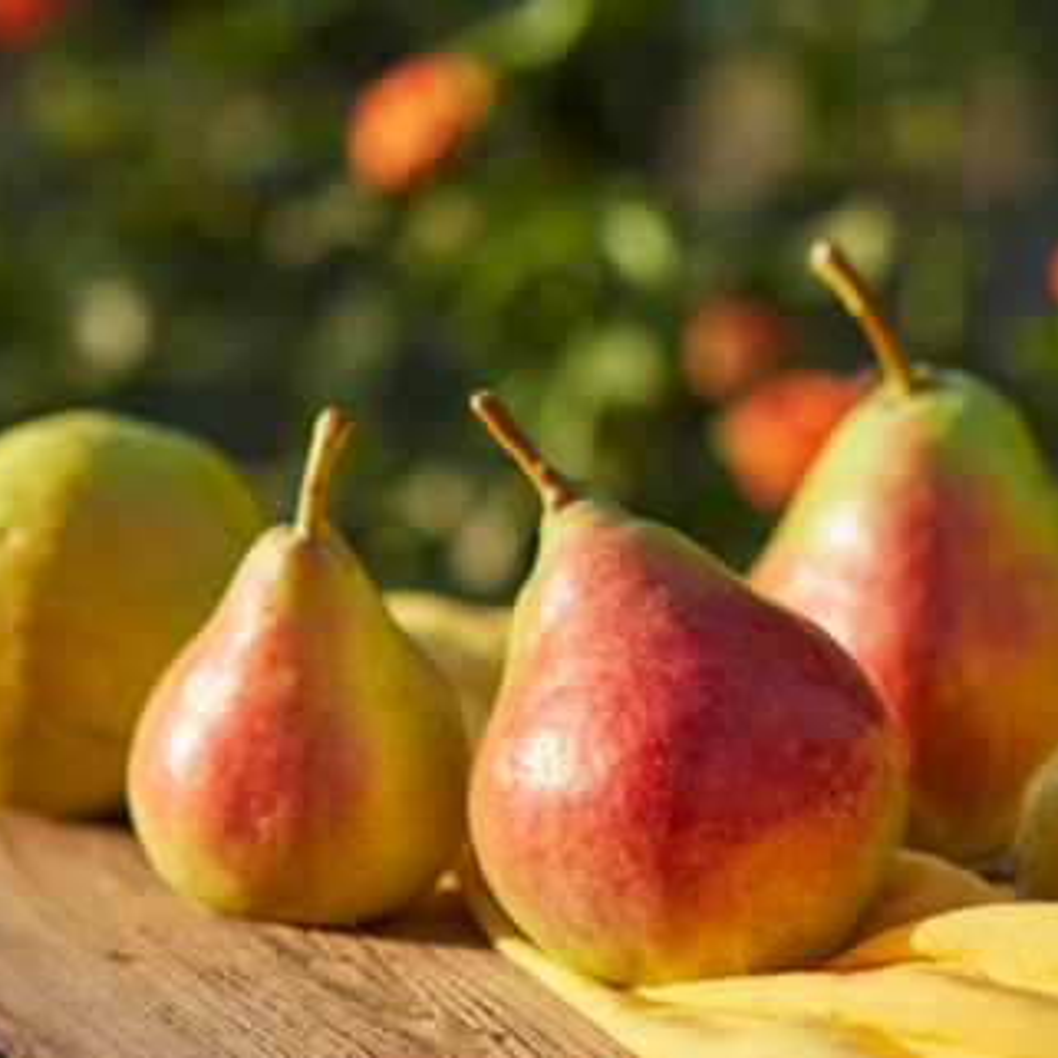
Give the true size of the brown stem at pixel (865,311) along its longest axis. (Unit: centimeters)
I make the brown stem at pixel (865,311) about 3 cm.
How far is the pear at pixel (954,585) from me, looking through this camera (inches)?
About 16 in from the camera.
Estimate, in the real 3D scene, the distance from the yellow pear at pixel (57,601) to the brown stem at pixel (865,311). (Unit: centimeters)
Around 16 cm.
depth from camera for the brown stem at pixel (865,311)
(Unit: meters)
Estimated at 0.42 m.
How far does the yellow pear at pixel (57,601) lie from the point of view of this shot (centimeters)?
Somewhere near 44 cm.
